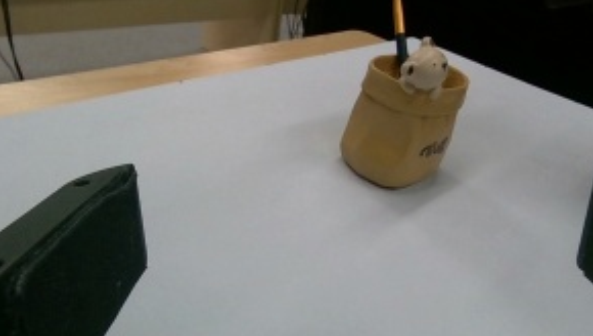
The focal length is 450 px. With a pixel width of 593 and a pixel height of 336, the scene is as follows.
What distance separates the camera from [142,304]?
0.694ft

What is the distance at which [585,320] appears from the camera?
239 mm

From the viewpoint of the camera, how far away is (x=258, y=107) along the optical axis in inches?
15.89

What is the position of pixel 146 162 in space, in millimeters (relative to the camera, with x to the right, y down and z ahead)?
(-103, -4, 308)

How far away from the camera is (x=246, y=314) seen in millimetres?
215

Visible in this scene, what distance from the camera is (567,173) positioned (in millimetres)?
379

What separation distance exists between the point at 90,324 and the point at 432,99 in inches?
10.02

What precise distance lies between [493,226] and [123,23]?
62.41 inches

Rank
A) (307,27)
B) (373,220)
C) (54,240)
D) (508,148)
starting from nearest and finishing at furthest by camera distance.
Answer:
1. (54,240)
2. (373,220)
3. (508,148)
4. (307,27)

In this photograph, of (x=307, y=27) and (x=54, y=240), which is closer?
(x=54, y=240)

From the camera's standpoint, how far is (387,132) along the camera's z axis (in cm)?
30.1

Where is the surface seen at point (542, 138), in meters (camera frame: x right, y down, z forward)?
(0.245, -0.030, 0.430)

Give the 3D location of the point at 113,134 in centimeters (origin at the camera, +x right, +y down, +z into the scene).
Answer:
(-13.5, -2.5, 33.3)

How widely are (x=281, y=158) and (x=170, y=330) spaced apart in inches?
6.43

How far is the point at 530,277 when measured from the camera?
262 mm

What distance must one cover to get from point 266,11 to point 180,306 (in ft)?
6.262

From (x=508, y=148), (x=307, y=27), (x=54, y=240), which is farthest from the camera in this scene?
(x=307, y=27)

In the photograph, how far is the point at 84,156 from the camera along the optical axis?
304mm

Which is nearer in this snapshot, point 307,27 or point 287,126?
point 287,126

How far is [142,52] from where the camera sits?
2.257m

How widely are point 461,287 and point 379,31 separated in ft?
4.304

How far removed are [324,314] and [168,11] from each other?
166.7cm

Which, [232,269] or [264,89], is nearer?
[232,269]
